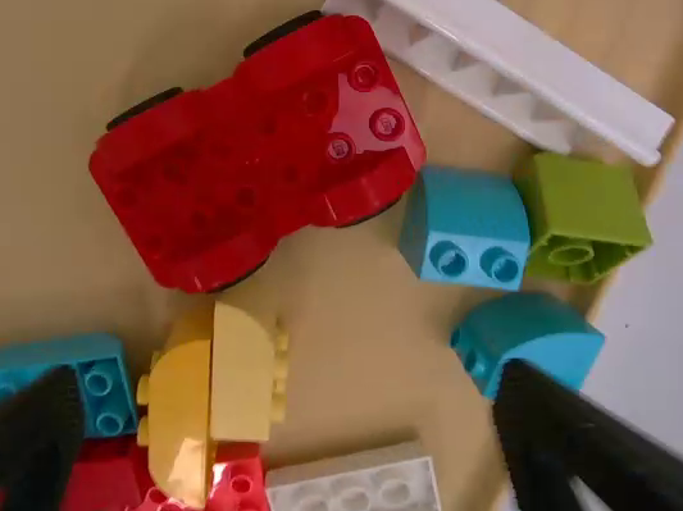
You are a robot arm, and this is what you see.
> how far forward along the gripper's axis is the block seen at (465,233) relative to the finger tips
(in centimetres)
The block seen at (465,233): 6.4 centimetres.
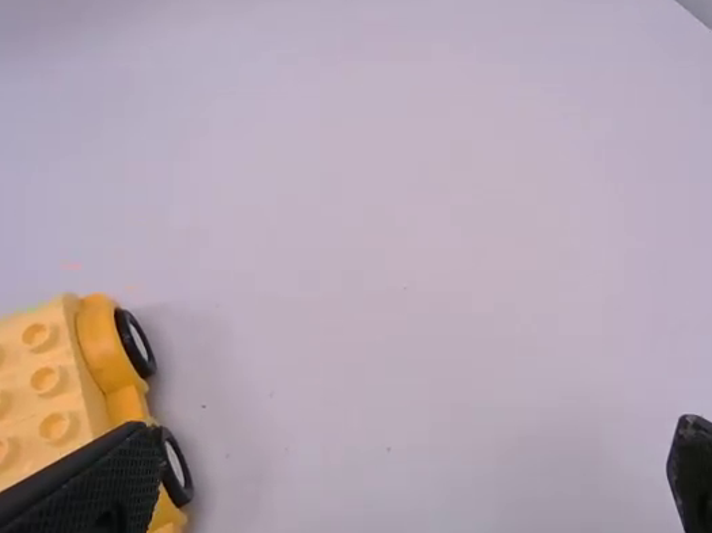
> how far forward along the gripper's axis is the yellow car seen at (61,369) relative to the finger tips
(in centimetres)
The yellow car seen at (61,369): 5.5 centimetres.
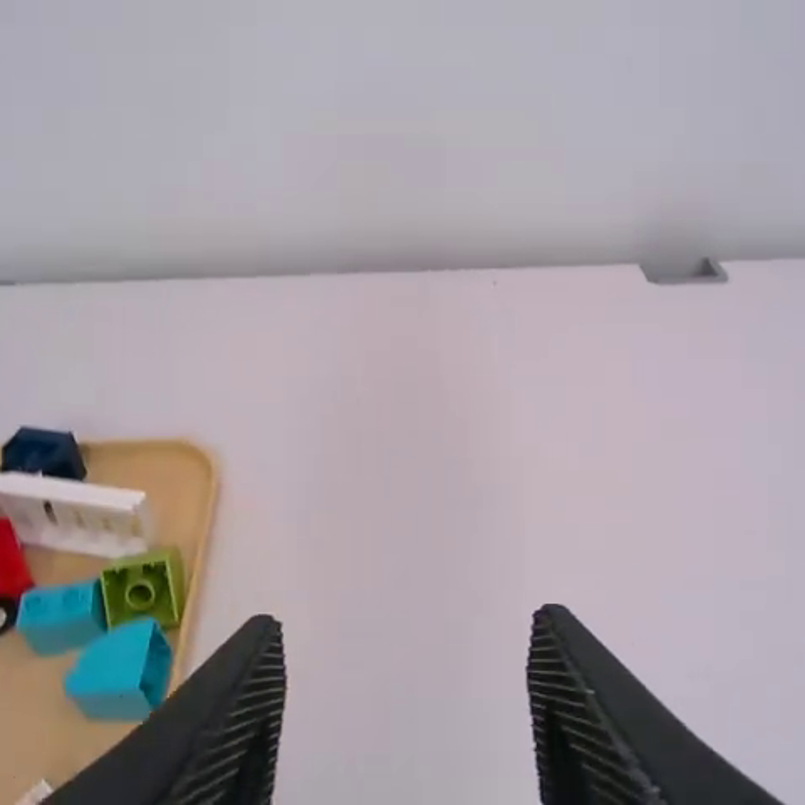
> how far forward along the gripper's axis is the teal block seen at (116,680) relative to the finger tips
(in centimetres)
The teal block seen at (116,680): 12.0 centimetres.
